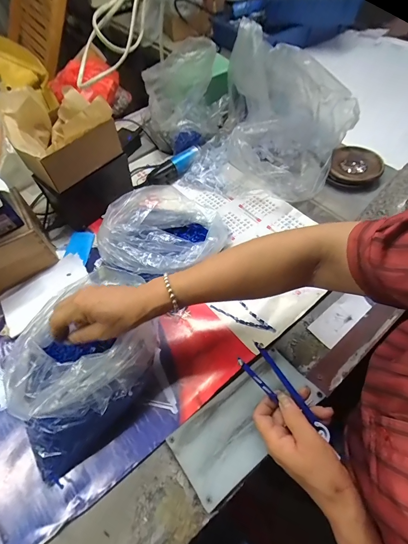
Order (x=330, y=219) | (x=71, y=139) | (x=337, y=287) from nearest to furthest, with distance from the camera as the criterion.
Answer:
1. (x=337, y=287)
2. (x=71, y=139)
3. (x=330, y=219)

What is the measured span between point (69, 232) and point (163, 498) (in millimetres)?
493

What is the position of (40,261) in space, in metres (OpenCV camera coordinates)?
(-0.296, -0.020, 0.535)

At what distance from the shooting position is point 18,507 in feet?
1.19

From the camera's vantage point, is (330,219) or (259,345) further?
(330,219)

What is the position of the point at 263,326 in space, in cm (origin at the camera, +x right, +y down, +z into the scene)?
(9.3, 8.7, 46.6)

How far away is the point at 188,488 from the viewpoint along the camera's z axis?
36.0 cm

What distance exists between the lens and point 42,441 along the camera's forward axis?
36.7 centimetres

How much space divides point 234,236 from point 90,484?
0.44 m

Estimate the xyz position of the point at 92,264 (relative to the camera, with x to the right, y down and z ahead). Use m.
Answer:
(-0.212, -0.014, 0.558)

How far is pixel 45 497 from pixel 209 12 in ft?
5.17

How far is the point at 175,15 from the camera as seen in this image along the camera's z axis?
3.530ft

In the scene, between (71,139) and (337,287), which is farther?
(71,139)

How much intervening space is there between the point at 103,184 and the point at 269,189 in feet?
1.09

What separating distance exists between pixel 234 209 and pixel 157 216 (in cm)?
16.7

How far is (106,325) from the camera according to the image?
345 mm

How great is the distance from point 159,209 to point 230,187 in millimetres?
187

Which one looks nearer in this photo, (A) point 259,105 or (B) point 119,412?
(B) point 119,412

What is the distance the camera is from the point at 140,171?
702 millimetres

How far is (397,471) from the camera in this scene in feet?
0.86

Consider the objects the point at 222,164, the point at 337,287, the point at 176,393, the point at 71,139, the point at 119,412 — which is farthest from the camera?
the point at 222,164

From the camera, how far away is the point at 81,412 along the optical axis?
36.1 cm

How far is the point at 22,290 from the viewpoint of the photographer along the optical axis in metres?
0.53
